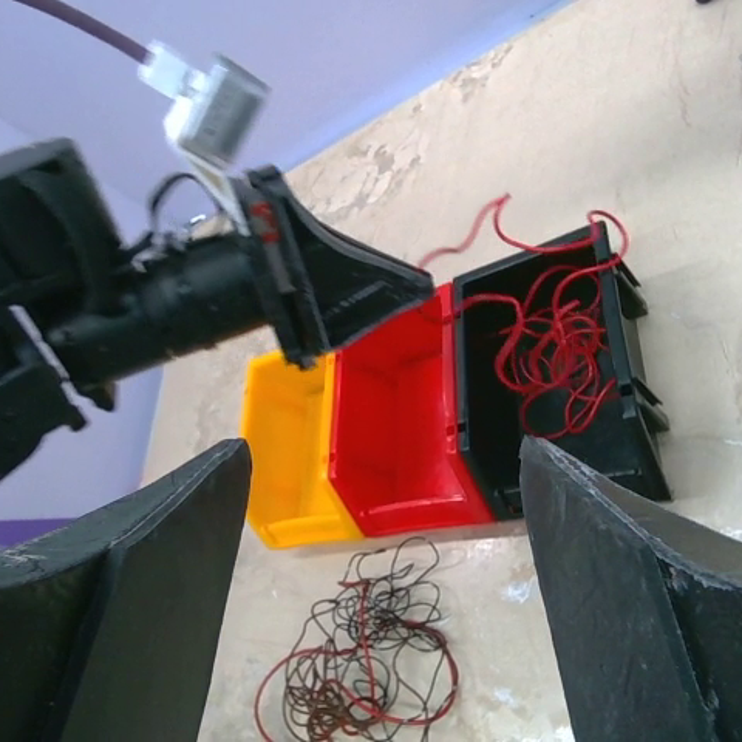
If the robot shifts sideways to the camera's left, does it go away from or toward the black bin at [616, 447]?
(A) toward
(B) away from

B

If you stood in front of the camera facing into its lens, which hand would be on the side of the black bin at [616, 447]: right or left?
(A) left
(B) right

A

